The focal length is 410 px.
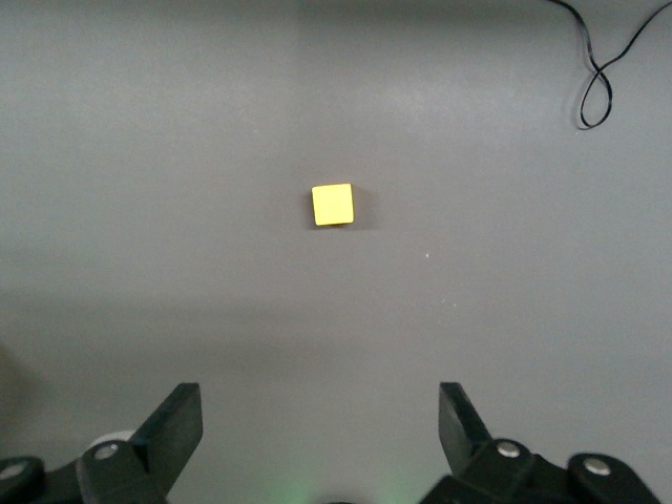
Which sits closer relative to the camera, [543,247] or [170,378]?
[543,247]

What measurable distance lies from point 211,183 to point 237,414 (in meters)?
0.36

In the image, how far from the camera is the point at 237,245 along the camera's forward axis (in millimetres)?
599

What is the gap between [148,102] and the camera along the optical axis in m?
0.57

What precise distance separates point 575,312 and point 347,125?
42.8 centimetres

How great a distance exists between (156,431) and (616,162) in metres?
0.64

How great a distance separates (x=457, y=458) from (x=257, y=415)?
0.58 m

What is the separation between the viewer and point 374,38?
53.8 centimetres

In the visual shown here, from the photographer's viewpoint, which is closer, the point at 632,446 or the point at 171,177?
the point at 171,177

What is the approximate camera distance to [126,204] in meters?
0.60

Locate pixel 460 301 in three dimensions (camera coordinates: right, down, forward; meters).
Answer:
(0.178, 0.071, 0.597)

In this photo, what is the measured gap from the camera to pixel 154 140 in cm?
57.7

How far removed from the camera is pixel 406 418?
2.081 ft

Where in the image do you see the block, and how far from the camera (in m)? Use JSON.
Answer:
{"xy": [333, 205], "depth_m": 0.529}

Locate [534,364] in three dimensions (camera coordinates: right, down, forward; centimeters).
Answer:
(29.5, 16.8, 60.8)

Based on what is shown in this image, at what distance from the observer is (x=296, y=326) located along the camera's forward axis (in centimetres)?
61.6

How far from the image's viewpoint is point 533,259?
0.58 meters

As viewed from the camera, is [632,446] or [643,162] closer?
[643,162]
